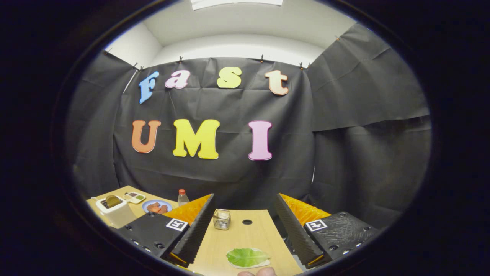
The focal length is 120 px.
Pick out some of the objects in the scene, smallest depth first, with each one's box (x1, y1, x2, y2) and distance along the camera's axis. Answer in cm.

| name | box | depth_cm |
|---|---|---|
| small glass container | [213, 209, 230, 230] | 47.2 |
| pink foam letter | [165, 70, 190, 89] | 80.7 |
| yellow foam letter | [173, 119, 220, 159] | 83.2 |
| pink foam letter | [248, 120, 272, 160] | 84.4 |
| yellow foam letter | [217, 67, 242, 88] | 85.4 |
| orange foam letter | [265, 70, 288, 95] | 87.0 |

